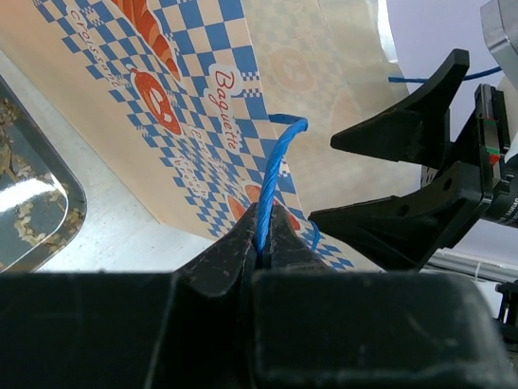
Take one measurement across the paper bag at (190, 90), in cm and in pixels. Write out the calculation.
Actual span ≈ 32.4 cm
Opposite edges: (40, 90), (404, 90)
Apparent span = 404 - 40 = 364 px
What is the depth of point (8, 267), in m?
0.333
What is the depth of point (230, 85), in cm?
18.6
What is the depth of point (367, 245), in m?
0.250
